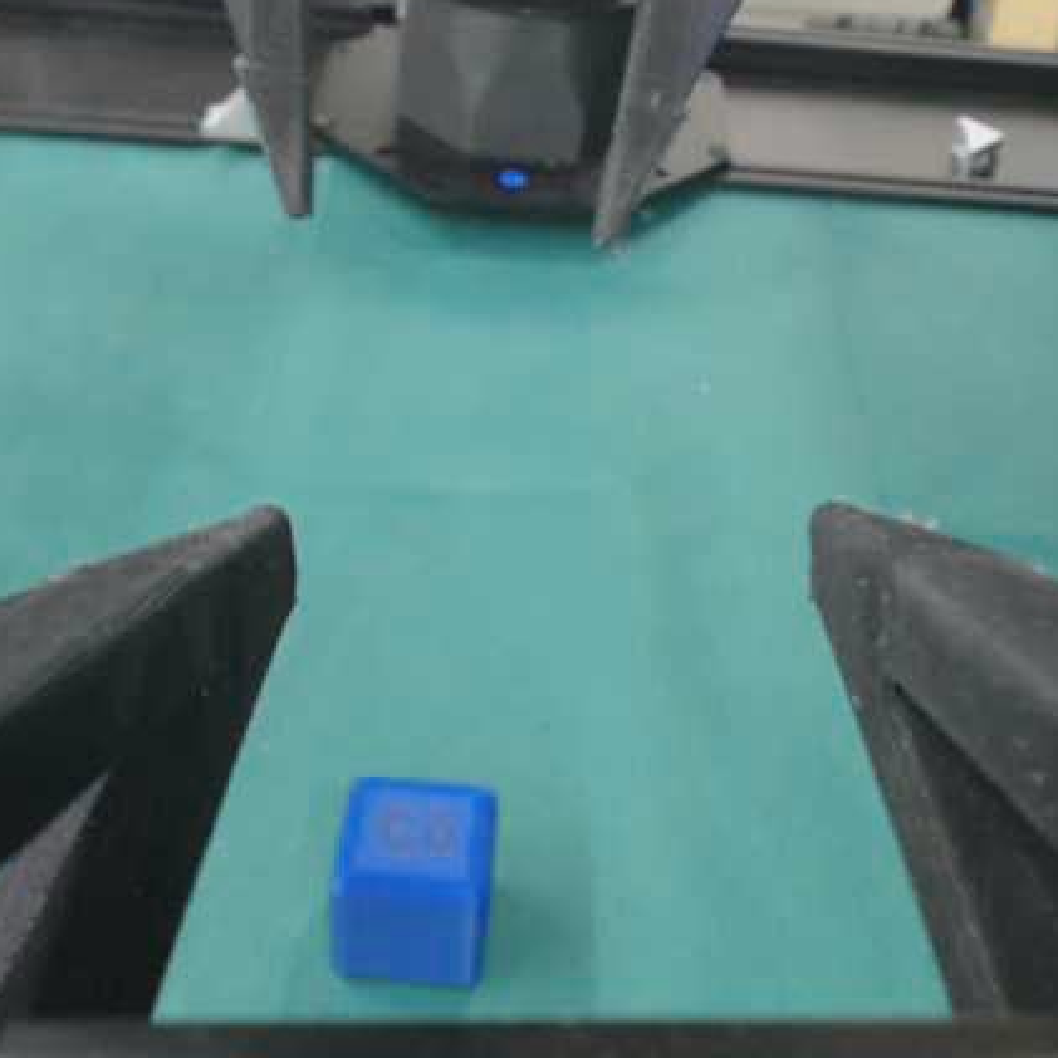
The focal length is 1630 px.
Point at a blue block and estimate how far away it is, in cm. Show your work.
Location: (415, 858)
Opposite edges: (403, 978), (420, 783)
Size in pixels = sqrt((420 - 403)**2 + (978 - 783)**2) = 196 px
Physical size ~ 5.1 cm
Depth = focal length * physical size / size in pixels = 1630 * 5.1 / 196 = 42.4 cm
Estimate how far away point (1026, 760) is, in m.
0.105
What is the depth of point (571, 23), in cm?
69.9
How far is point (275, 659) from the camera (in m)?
0.514
